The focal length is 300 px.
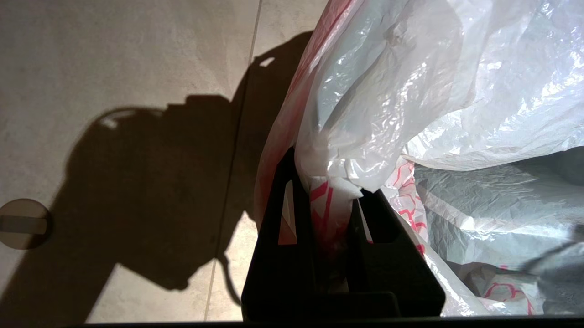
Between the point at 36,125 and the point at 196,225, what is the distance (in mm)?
214

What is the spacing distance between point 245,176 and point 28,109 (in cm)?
25.8

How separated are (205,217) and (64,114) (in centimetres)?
20.3

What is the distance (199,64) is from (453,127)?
31.1cm

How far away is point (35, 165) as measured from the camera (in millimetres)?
342

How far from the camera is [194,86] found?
1.199 ft

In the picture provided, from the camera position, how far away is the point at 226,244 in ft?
1.25

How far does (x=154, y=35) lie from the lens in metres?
0.36

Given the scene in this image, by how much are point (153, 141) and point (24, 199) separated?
158mm

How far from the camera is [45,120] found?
1.123 feet

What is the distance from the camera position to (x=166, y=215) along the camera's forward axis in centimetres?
36.7

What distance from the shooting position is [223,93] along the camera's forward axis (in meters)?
0.37

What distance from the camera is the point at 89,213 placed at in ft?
1.16

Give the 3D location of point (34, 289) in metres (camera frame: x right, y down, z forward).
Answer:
(-0.300, 0.146, 0.346)

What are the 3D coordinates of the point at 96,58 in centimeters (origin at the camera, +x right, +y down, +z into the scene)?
(-22.9, -12.7, 34.9)

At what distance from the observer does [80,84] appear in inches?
13.65

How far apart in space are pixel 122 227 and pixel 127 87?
0.555 feet

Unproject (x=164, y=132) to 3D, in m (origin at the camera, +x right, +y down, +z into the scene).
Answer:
(-0.154, -0.041, 0.362)
